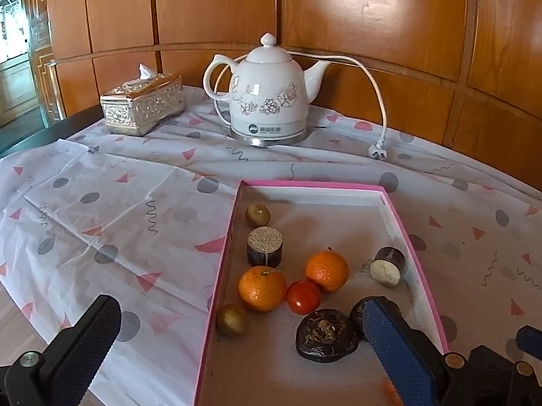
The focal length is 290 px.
**The small tan fruit at (x=231, y=320) — how wide is it in reality?**
I'd say 2.5 cm.

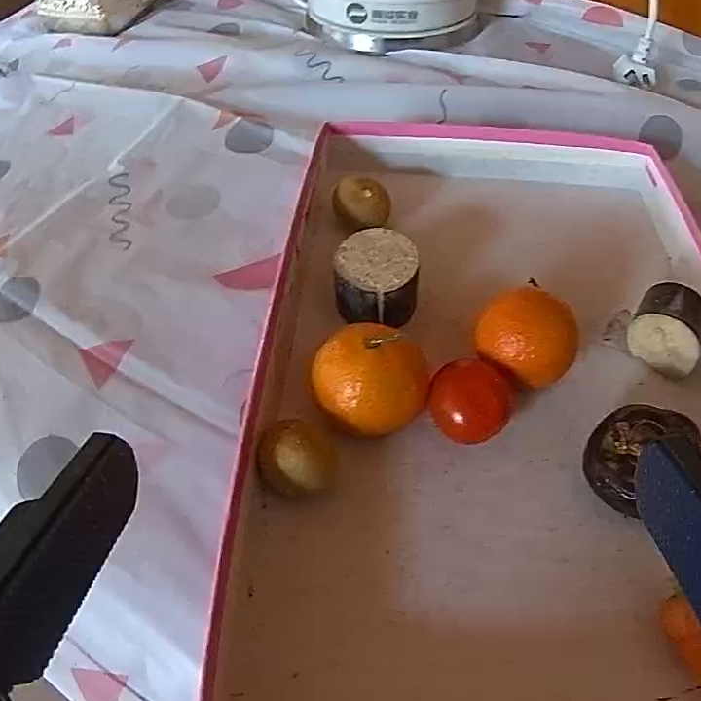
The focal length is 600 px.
**The red tomato — how wide is it in reality?**
I'd say 2.8 cm.

